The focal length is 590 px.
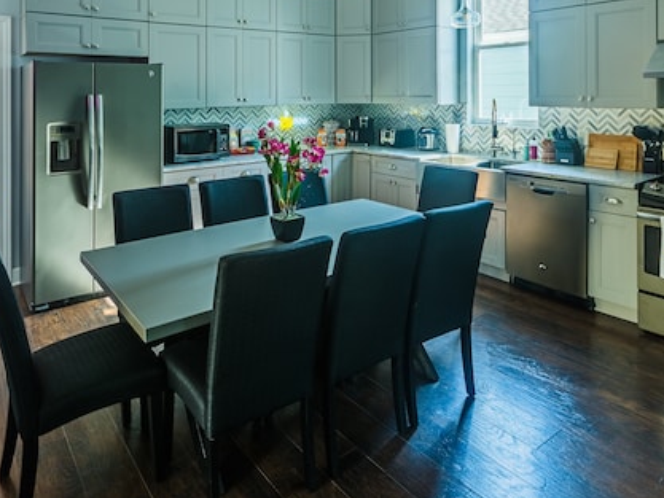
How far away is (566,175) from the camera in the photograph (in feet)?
13.3

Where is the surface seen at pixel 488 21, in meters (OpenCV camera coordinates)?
(1.39, -2.03, 5.21)

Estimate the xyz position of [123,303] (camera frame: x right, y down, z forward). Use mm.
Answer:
(-723, 186, 2045)

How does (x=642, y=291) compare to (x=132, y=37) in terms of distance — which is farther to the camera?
(x=132, y=37)

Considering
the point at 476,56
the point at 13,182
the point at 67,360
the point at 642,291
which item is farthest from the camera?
the point at 476,56

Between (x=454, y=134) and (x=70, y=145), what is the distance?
3.29 meters

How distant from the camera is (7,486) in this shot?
2.27m

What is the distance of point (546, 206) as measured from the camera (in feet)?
13.7

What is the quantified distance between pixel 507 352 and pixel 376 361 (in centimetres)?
130

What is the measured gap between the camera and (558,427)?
2720mm

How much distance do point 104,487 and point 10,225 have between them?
9.67 feet

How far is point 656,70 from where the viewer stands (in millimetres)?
3674

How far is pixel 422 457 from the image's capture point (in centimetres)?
248

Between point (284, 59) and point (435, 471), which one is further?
point (284, 59)

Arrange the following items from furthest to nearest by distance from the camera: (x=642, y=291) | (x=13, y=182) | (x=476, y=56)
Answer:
(x=476, y=56) → (x=13, y=182) → (x=642, y=291)

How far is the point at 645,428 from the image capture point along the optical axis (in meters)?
2.71

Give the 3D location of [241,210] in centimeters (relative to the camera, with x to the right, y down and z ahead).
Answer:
(-53, -23, 344)

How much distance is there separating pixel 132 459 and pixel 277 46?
164 inches

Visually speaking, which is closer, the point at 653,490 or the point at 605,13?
the point at 653,490

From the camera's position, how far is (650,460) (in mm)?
2471

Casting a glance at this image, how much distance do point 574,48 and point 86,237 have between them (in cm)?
376

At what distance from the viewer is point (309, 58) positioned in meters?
5.81

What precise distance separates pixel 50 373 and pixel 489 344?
2474 millimetres
